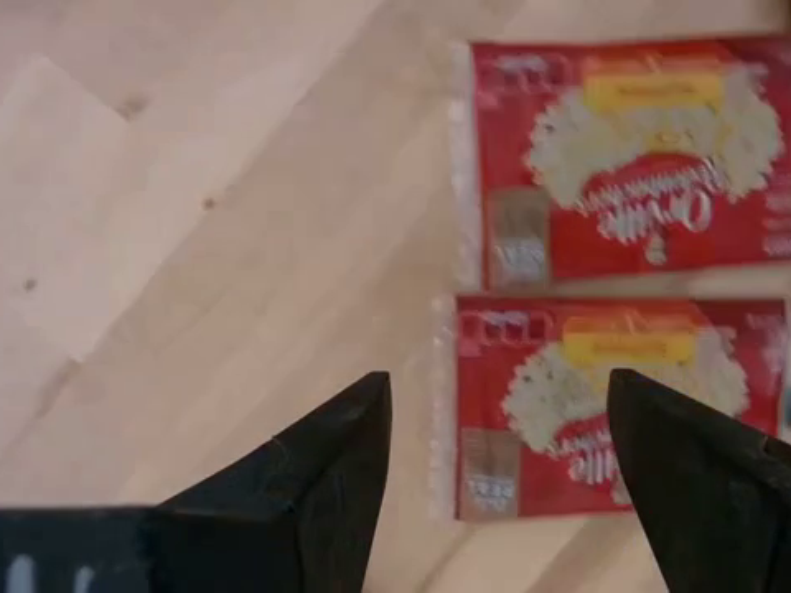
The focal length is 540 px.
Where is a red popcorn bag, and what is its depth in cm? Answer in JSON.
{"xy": [636, 154], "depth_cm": 23.5}
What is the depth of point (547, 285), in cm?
24.3
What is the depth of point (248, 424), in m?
0.24
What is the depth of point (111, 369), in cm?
23.5
